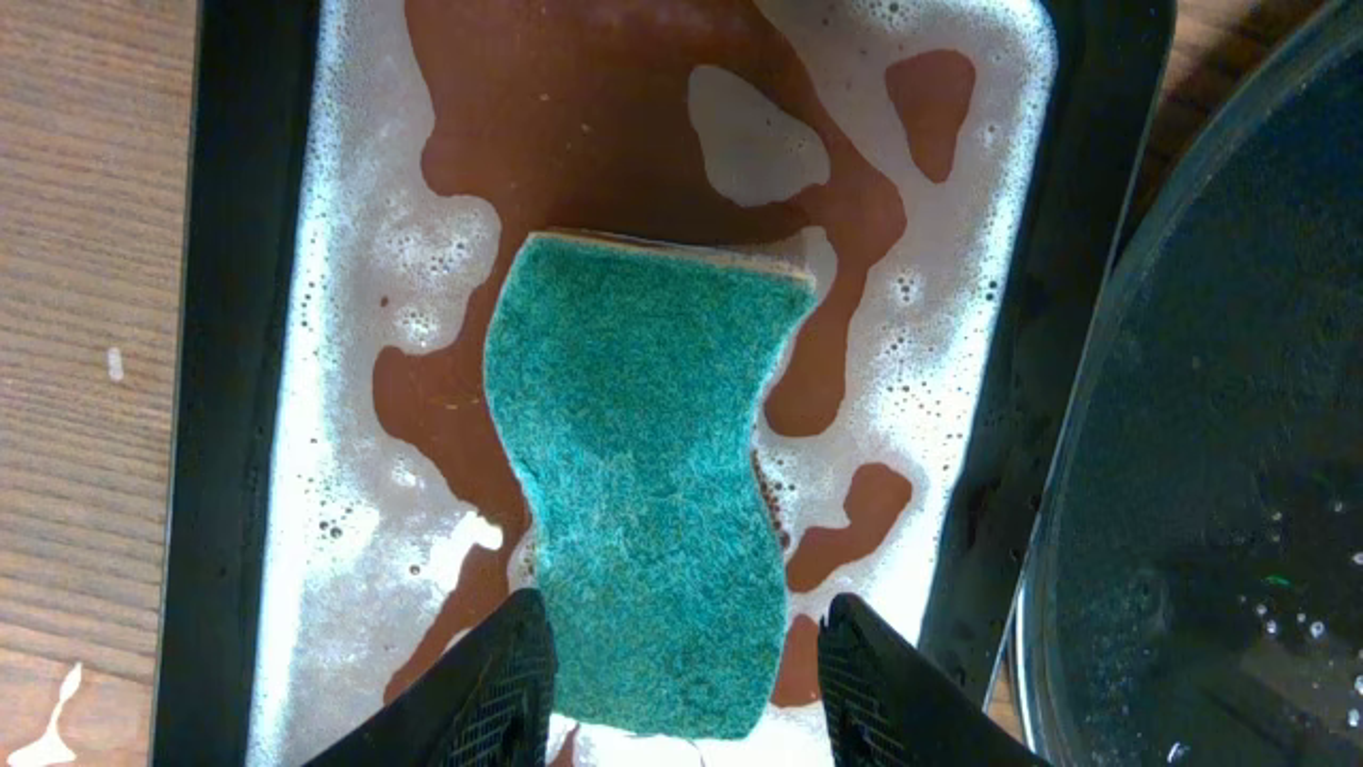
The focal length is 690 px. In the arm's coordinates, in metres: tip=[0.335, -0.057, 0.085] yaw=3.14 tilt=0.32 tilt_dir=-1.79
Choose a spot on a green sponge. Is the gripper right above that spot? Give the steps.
Green sponge: at (637, 469)
Where the gripper would land: (663, 492)
Gap right in the picture ~ -0.006 m
Gap up in the picture ~ 0.006 m
Picture right, in the arm's axes = (cos(yaw), sin(yaw)) = (cos(3.14), sin(3.14)) = (-1.000, 0.002)
Picture up, in the arm's axes = (-sin(yaw), cos(yaw)) = (-0.002, -1.000)
Move = gap right * picture right + gap up * picture up = -0.006 * (-1.000, 0.002) + 0.006 * (-0.002, -1.000) = (0.006, -0.006) m
Target = tip + move = (0.335, -0.057) + (0.006, -0.006) = (0.341, -0.063) m
Length of the move = sqrt(0.006**2 + (-0.006)**2) = 0.008 m
Lined up (within 0.02 m)? 0.008 < 0.02, so yes
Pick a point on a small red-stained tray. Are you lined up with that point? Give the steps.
Small red-stained tray: at (254, 320)
Where the gripper would land: (663, 492)
Gap right in the picture ~ -0.098 m
Gap up in the picture ~ 0.038 m
Picture right, in the arm's axes = (cos(yaw), sin(yaw)) = (cos(3.14), sin(3.14)) = (-1.000, 0.002)
Picture up, in the arm's axes = (-sin(yaw), cos(yaw)) = (-0.002, -1.000)
Move = gap right * picture right + gap up * picture up = -0.098 * (-1.000, 0.002) + 0.038 * (-0.002, -1.000) = (0.098, -0.038) m
Target = tip + move = (0.335, -0.057) + (0.098, -0.038) = (0.433, -0.095) m
Length of the move = sqrt(0.098**2 + (-0.038)**2) = 0.105 m
Lined up (within 0.02 m)? 0.105 >= 0.02, so no
